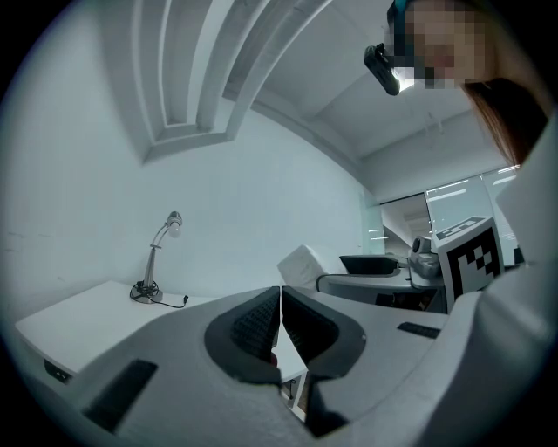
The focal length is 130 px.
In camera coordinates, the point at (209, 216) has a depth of 75 cm.
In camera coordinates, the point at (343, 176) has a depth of 170 cm.
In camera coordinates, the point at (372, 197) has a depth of 216 cm.
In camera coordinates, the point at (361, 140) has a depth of 222 cm.
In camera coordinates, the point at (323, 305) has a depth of 7 cm.
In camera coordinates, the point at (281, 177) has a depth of 109 cm.
